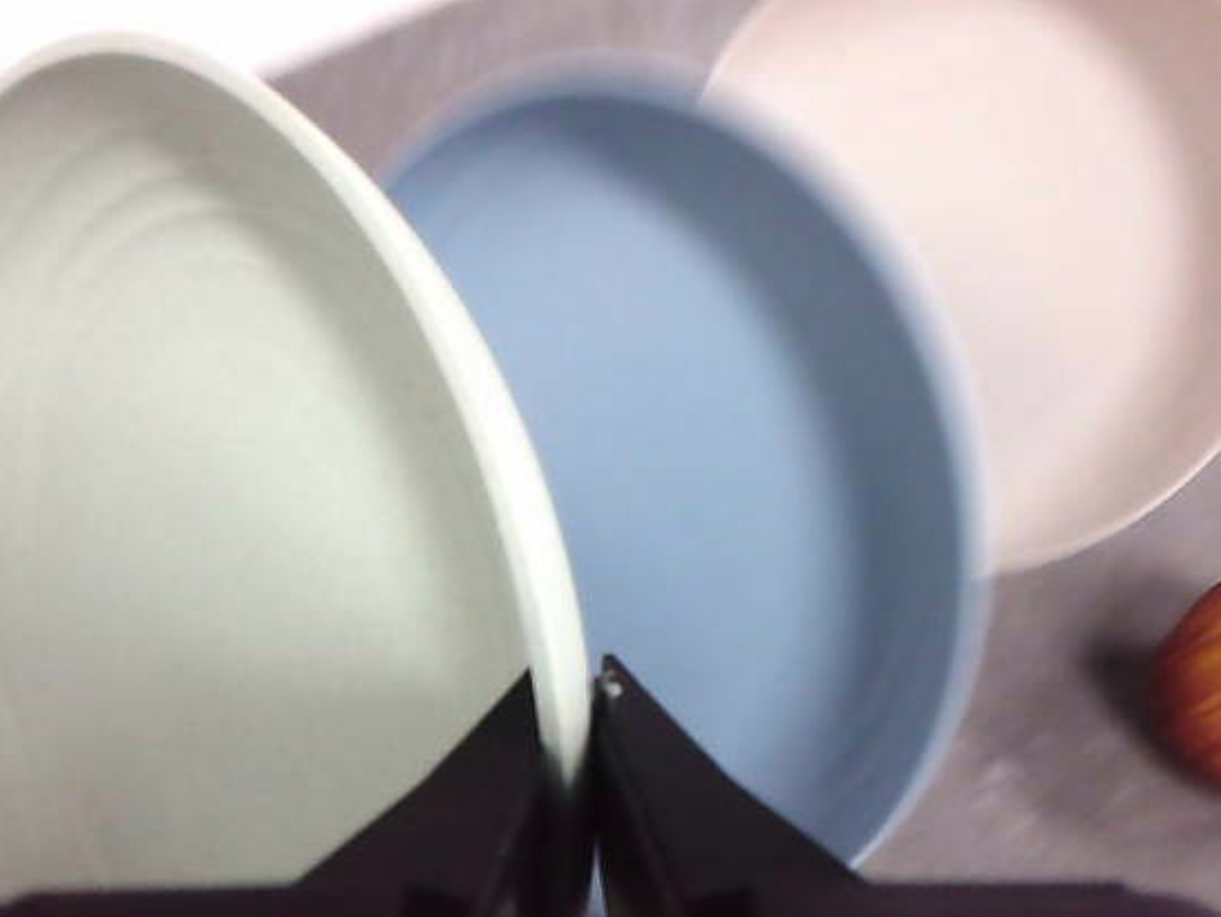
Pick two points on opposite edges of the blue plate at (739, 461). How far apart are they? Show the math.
Actual size ≈ 17.2 cm
Edge pixels: (574, 77), (896, 817)
Apparent size = √((896 - 574)² + (817 - 77)²) = 807 px
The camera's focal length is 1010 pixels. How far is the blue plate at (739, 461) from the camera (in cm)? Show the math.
Distance = focal length × actual size / apparent size = 1010 × 17.2 / 807 = 21.5 cm
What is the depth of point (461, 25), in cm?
60.0
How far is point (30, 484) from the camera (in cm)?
20.7
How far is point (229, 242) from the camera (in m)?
0.165
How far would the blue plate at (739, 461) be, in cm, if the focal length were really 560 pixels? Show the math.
Distance = focal length × actual size / apparent size = 560 × 17.2 / 807 = 11.9 cm
